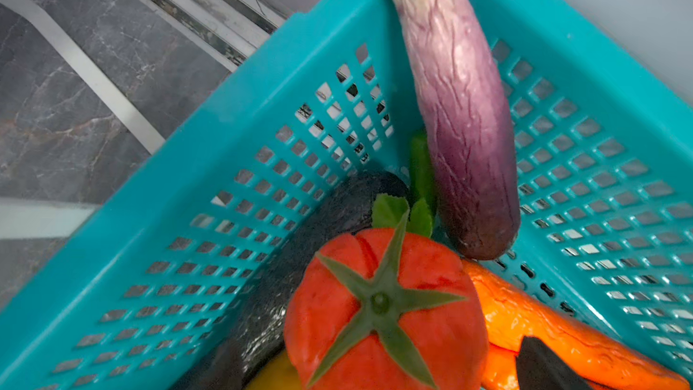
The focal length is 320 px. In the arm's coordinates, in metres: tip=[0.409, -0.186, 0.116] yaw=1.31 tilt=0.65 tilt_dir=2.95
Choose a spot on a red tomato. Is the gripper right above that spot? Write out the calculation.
Red tomato: at (381, 338)
Where the gripper would land: (376, 347)
Error right in the picture ≈ 0.002 m
Error up in the picture ≈ 0.003 m
Picture right, in the arm's axes = (cos(yaw), sin(yaw)) = (cos(1.31), sin(1.31)) = (0.258, 0.966)
Picture up, in the arm's axes = (-sin(yaw), cos(yaw)) = (-0.966, 0.258)
Move = error right * picture right + error up * picture up = 0.002 * (0.258, 0.966) + 0.003 * (-0.966, 0.258) = (-0.002, 0.003) m
Goal = tip + move = (0.409, -0.186) + (-0.002, 0.003) = (0.407, -0.183) m
Length of the move = sqrt((-0.002)^2 + 0.003^2) = 0.004 m
Lined up (within 0.02 m)? 0.004 < 0.02, so yes
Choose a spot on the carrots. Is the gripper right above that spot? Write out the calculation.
Carrots: at (559, 328)
Where the gripper would land: (376, 347)
Error right in the picture ≈ 0.091 m
Error up in the picture ≈ -0.011 m (as if seen from straight overhead; perspective puts the point's pixel above the landing spot)
Picture right, in the arm's axes = (cos(yaw), sin(yaw)) = (cos(1.31), sin(1.31)) = (0.258, 0.966)
Picture up, in the arm's axes = (-sin(yaw), cos(yaw)) = (-0.966, 0.258)
Move = error right * picture right + error up * picture up = 0.091 * (0.258, 0.966) + (-0.011) * (-0.966, 0.258) = (0.034, 0.085) m
Goal = tip + move = (0.409, -0.186) + (0.034, 0.085) = (0.443, -0.101) m
Length of the move = sqrt(0.034^2 + 0.085^2) = 0.092 m
Lined up (within 0.02 m)? 0.092 >= 0.02, so no
